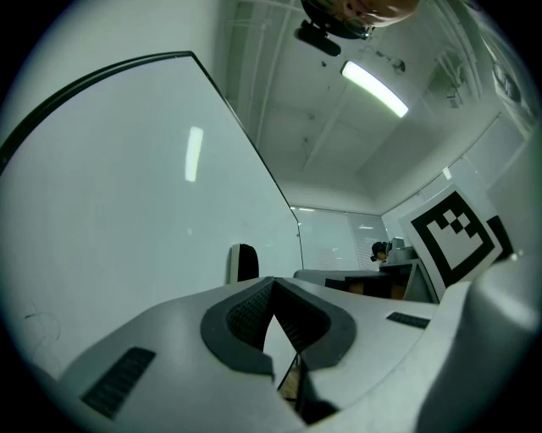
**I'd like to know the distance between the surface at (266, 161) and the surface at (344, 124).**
1.77 meters.

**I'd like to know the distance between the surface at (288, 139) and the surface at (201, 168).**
2.63 meters.

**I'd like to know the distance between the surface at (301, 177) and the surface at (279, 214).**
2.23 meters.

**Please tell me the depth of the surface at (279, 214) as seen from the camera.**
0.63 meters.

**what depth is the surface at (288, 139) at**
2.35 meters.

